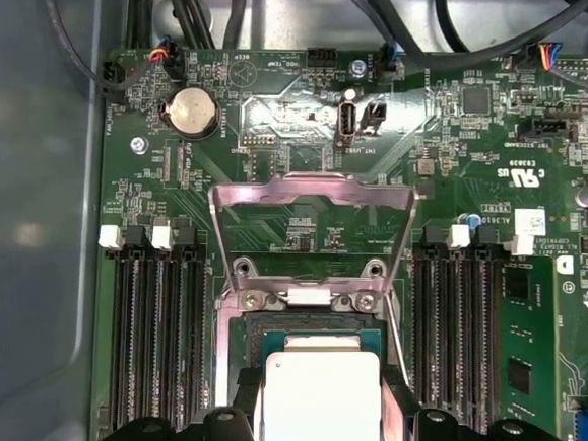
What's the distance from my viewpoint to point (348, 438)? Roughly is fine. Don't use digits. fifteen centimetres
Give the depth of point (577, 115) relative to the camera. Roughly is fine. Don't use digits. seventeen centimetres
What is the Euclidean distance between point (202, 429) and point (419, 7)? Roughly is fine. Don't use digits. twenty centimetres
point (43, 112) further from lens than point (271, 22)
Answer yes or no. no
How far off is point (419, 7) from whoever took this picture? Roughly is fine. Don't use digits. nineteen centimetres
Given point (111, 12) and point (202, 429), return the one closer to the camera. point (202, 429)
